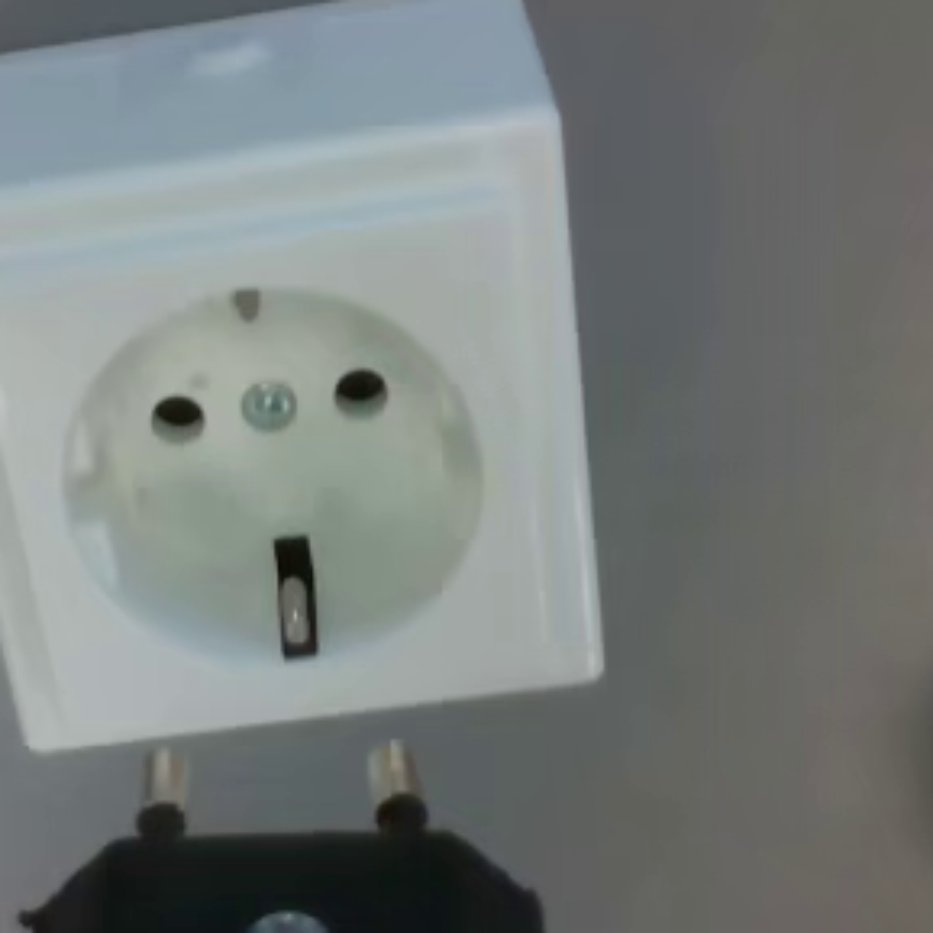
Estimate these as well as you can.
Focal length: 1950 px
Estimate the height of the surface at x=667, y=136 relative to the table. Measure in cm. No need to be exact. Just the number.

0

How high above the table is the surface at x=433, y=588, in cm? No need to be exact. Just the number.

5

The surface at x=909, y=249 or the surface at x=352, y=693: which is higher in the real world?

surface at x=352, y=693

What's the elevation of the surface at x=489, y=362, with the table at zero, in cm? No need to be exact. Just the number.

5

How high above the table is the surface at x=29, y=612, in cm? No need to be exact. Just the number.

5

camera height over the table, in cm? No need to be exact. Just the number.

22

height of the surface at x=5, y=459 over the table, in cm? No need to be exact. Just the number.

5

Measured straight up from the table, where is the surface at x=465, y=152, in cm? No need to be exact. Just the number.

5

